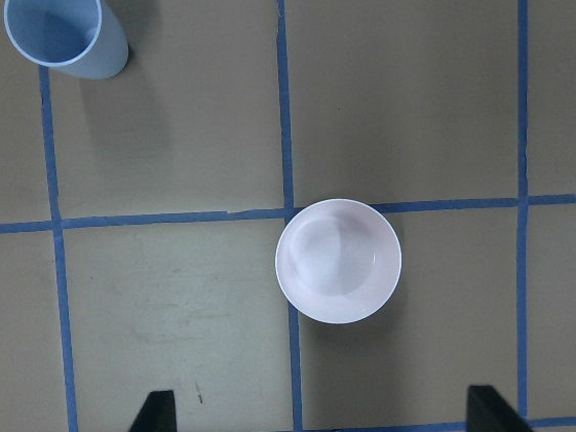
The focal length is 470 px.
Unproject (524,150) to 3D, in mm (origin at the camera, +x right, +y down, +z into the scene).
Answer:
(240, -67, 485)

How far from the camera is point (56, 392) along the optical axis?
499mm

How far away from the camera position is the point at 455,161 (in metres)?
0.486

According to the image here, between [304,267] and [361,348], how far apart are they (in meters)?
0.106

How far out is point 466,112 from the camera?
0.483 meters

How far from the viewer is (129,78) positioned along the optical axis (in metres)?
0.481

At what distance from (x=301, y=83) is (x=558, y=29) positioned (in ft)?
0.857

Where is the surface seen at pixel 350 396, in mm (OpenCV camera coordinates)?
(66, 192, 501)

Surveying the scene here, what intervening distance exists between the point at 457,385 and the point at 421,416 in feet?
0.165

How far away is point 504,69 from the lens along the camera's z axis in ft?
1.575

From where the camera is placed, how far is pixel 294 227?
0.475 meters

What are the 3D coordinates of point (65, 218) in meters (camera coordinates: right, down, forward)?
(-0.230, 0.002, 0.487)

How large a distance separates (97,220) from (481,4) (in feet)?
1.455

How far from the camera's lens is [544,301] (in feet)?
1.627

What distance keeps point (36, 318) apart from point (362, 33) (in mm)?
446

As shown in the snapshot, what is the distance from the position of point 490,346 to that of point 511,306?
0.048m

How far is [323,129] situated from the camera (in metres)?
0.483

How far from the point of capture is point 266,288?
49.3cm
